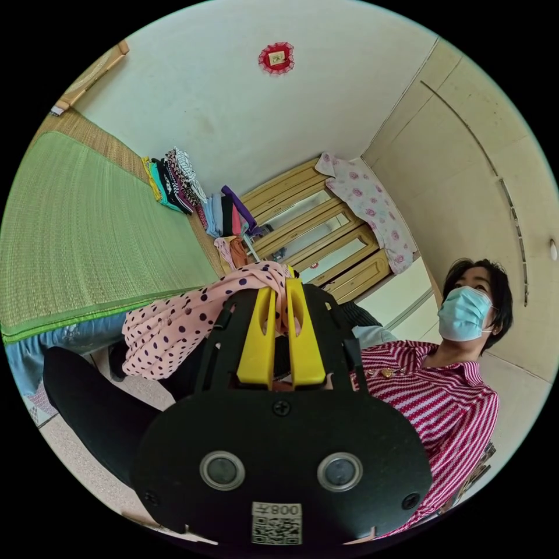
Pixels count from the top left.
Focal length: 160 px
- the point at (257, 187) depth estimate: 1.97 m.
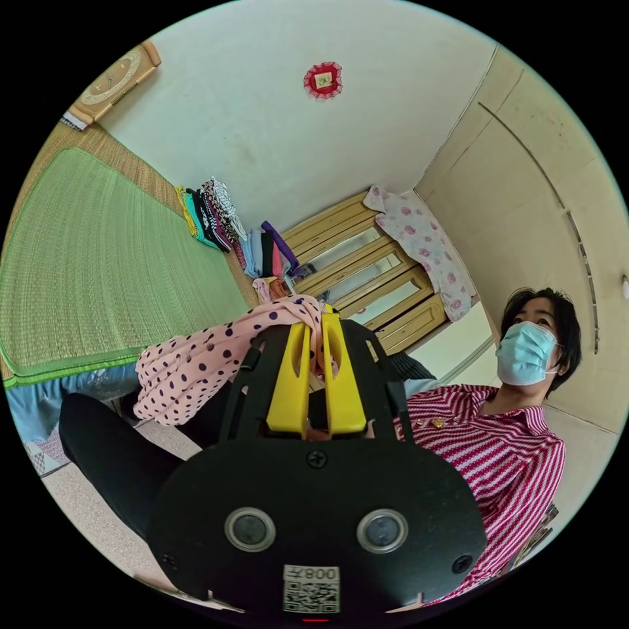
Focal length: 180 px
- the point at (177, 313) depth estimate: 0.52 m.
